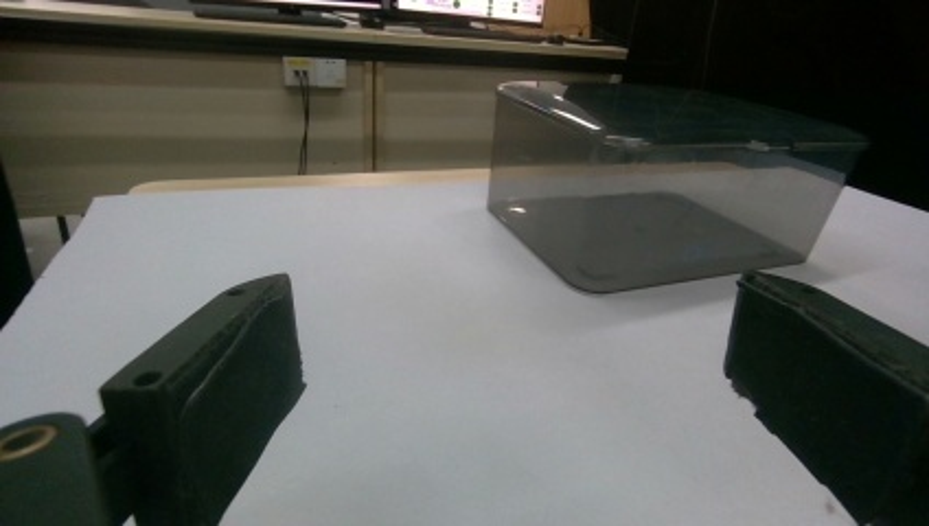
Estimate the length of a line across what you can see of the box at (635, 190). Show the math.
True size ≈ 25.9 cm
Opposite edges: (489, 179), (834, 205)
Apparent size = √((834 - 489)² + (205 - 179)²) = 346 px
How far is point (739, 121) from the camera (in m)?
0.322
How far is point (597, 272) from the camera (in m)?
0.298
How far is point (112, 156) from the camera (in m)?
1.262
